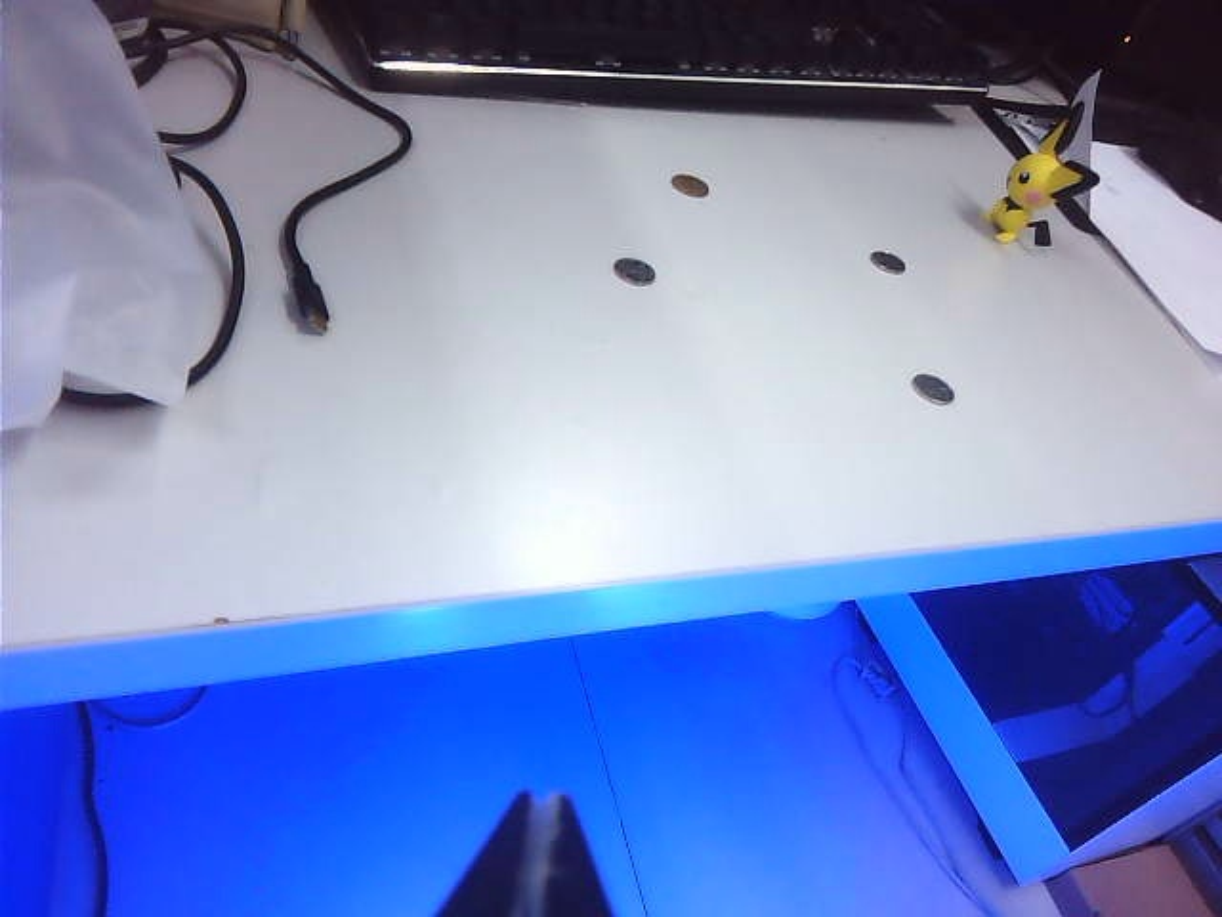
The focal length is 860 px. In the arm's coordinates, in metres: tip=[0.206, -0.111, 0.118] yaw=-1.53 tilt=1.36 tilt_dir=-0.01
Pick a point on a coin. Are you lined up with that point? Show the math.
Coin: at (688, 186)
Going straight down, the gripper lands: below the picture
Error right in the picture ≈ 0.058 m
Error up in the picture ≈ 0.394 m
Picture right, in the arm's axes = (cos(yaw), sin(yaw)) = (cos(-1.53), sin(-1.53)) = (0.041, -0.999)
Picture up, in the arm's axes = (-sin(yaw), cos(yaw)) = (0.999, 0.041)
Move = error right × picture right + error up × picture up = 0.058 × (0.041, -0.999) + 0.394 × (0.999, 0.041) = (0.396, -0.042) m
New position = tip + move = (0.206, -0.111) + (0.396, -0.042) = (0.602, -0.153) m
Length of the move = √(0.396² + (-0.042)²) = 0.398 m
Lined up (within 0.02 m)? 0.398 ≥ 0.02, so no
